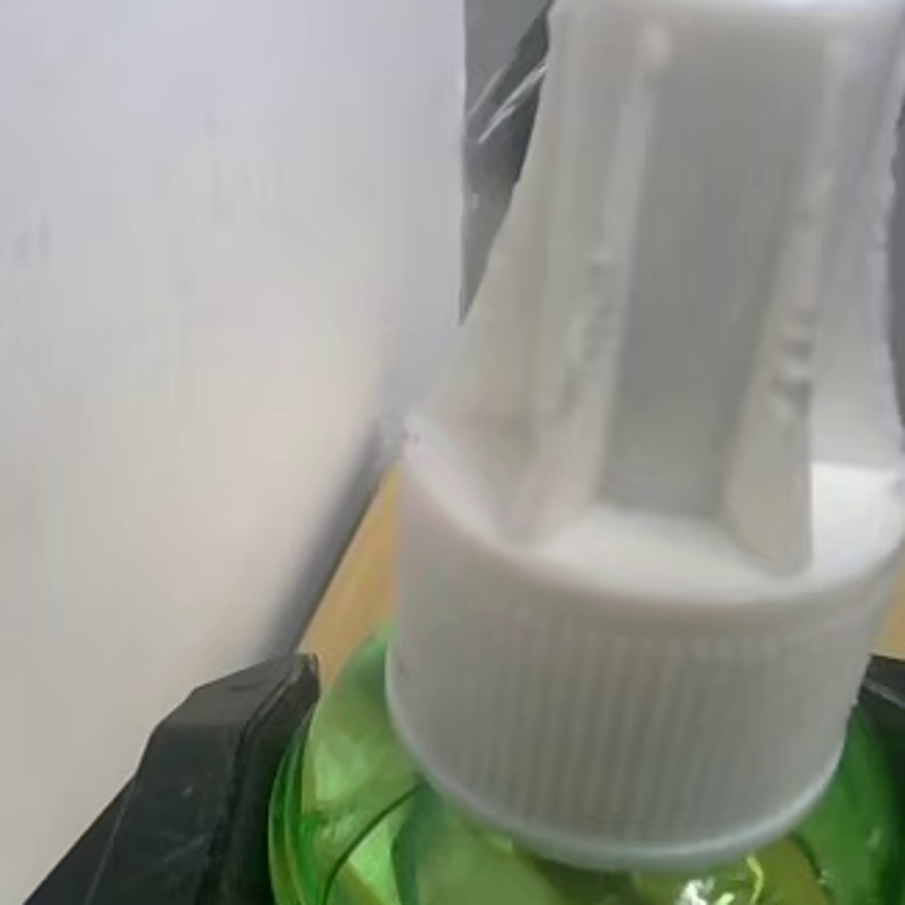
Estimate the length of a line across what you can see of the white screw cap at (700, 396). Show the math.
Real span ≈ 2.5 cm
Endpoints: (447, 376), (896, 412)
Apparent span = √((896 − 447)² + (412 − 376)²) = 450 px
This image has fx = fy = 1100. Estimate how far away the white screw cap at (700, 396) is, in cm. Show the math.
Distance = focal length × real span ÷ apparent span = 1100 × 2.5 ÷ 450 = 6.1 cm
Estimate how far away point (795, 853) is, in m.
0.066
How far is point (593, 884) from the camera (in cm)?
6.2
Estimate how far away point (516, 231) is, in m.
0.060
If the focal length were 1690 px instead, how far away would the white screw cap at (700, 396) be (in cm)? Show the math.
Distance = focal length × real span ÷ apparent span = 1690 × 2.5 ÷ 450 = 9.4 cm
